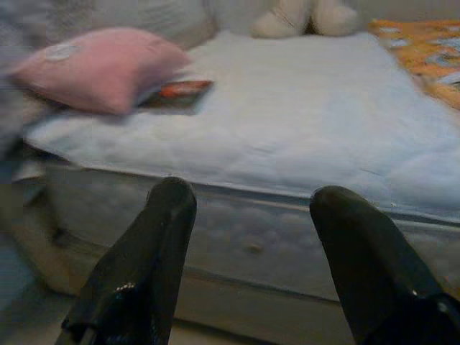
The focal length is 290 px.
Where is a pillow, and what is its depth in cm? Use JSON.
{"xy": [97, 68], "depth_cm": 61.9}
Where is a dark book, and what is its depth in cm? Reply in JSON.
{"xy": [180, 93], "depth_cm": 72.1}
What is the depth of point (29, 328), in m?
0.86
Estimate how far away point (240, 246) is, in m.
0.57
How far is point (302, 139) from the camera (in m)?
0.52
